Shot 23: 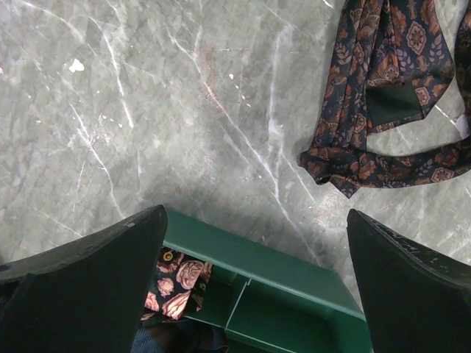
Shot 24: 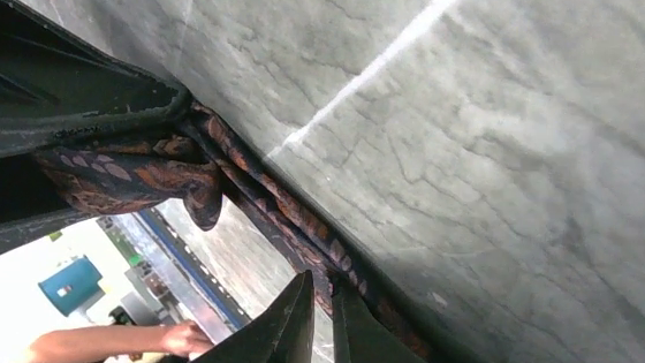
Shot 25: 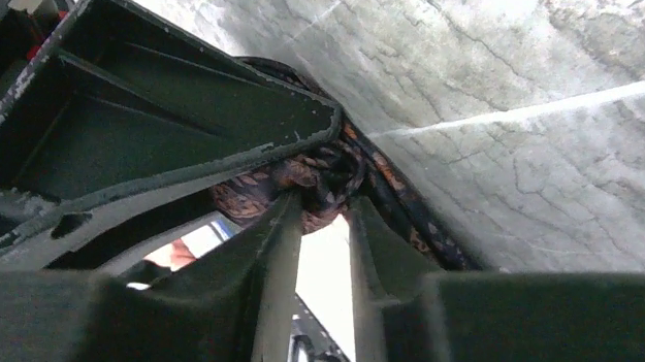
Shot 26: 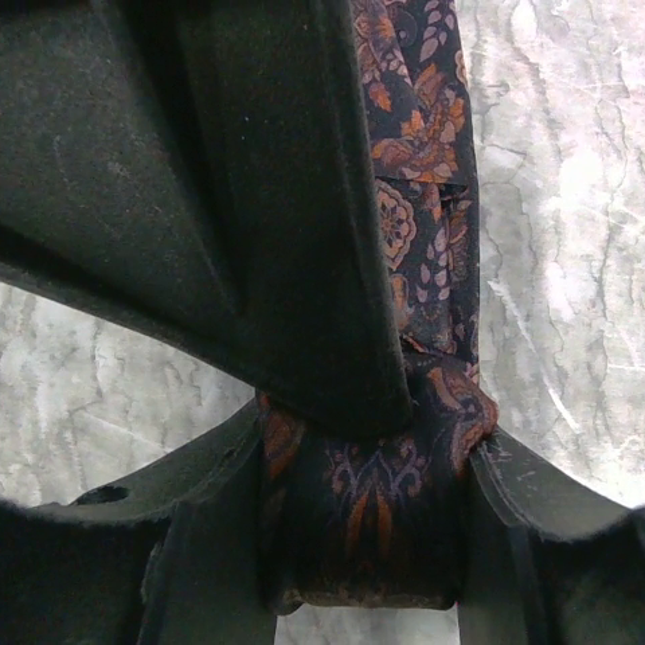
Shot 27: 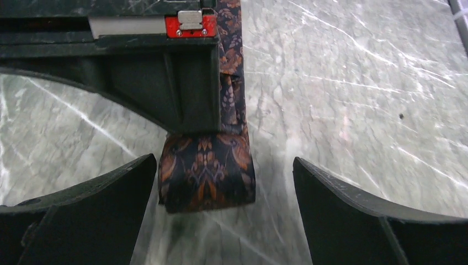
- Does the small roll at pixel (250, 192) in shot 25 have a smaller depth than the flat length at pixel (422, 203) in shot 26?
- no
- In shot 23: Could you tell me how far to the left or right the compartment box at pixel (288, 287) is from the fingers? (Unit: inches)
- right by 0.8 inches
